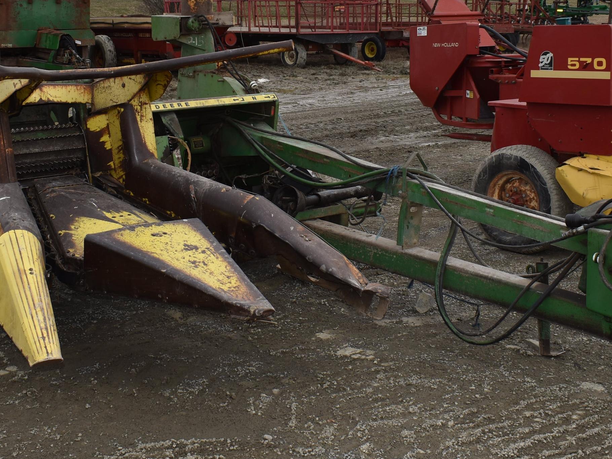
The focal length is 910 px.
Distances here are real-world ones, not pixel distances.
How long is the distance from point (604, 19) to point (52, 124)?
69.2 feet

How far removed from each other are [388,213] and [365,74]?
484 inches

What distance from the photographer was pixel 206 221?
4.67 m

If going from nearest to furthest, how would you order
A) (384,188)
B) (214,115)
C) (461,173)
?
(384,188) → (214,115) → (461,173)

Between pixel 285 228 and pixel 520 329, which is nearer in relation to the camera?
pixel 285 228

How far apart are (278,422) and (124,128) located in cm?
224

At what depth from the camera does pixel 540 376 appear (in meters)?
4.45

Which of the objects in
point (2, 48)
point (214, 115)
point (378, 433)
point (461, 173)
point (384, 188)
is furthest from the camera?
point (2, 48)

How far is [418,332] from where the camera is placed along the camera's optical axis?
16.5 feet

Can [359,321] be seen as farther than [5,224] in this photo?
Yes

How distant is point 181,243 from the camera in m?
3.93

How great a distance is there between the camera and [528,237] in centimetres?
491

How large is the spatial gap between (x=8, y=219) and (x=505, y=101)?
14.3 feet

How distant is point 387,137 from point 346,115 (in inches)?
85.3

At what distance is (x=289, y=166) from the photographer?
229 inches

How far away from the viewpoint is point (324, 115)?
1411 centimetres

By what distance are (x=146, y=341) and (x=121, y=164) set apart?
1.16 metres

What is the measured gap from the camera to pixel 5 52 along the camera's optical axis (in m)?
12.2

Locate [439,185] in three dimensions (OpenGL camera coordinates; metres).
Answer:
(0.66, 0.23, -4.58)

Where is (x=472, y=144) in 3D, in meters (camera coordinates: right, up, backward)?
(2.18, 1.12, -11.99)

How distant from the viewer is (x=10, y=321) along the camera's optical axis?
3653 mm

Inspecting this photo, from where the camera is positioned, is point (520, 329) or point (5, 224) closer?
point (5, 224)

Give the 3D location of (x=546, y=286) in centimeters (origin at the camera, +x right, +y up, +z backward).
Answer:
(104, -24, -400)
